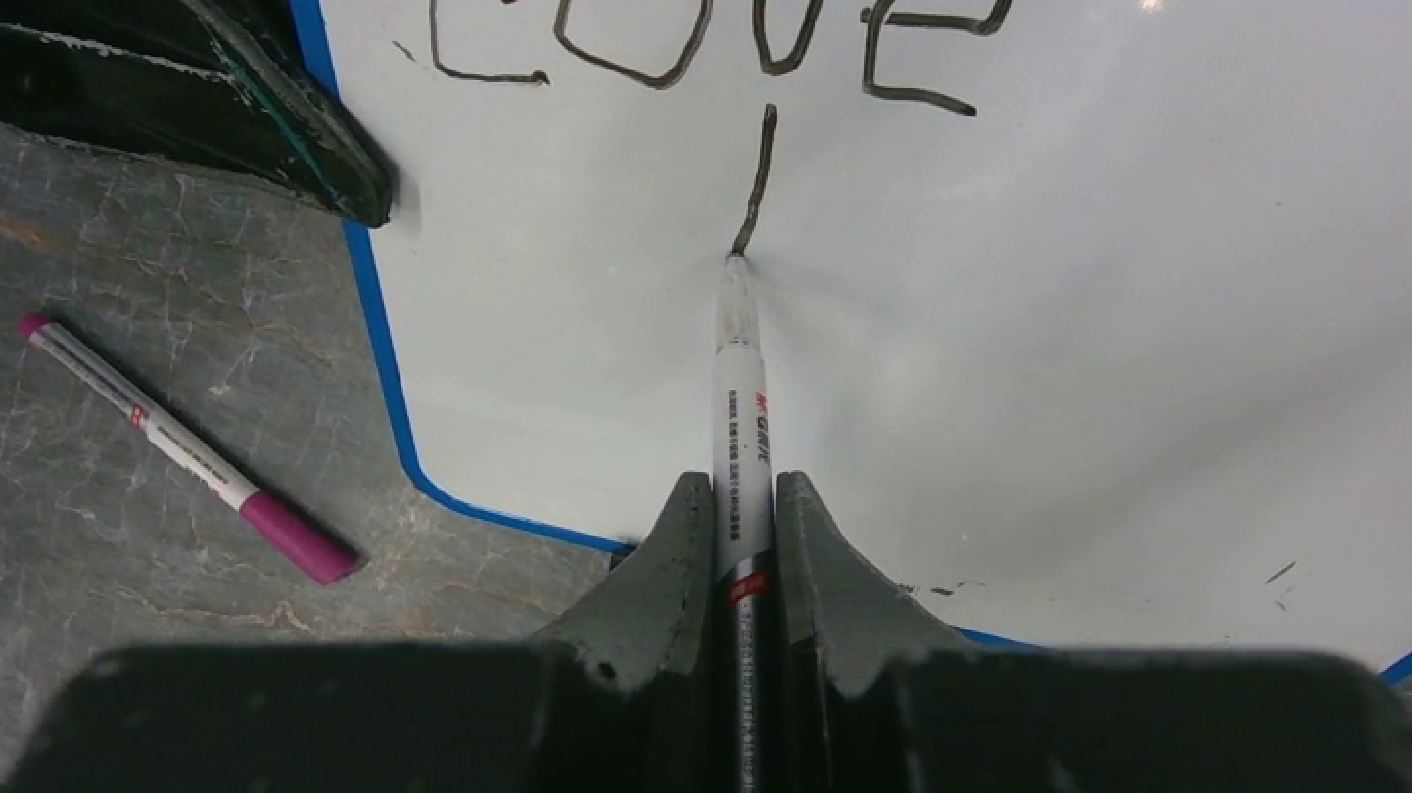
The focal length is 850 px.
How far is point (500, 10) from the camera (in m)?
0.152
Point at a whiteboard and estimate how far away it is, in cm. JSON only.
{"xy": [1176, 300], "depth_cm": 16.7}
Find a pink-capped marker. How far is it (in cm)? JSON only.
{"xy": [322, 557], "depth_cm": 28.6}
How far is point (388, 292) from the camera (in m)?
0.208
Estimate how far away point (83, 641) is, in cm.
29.6
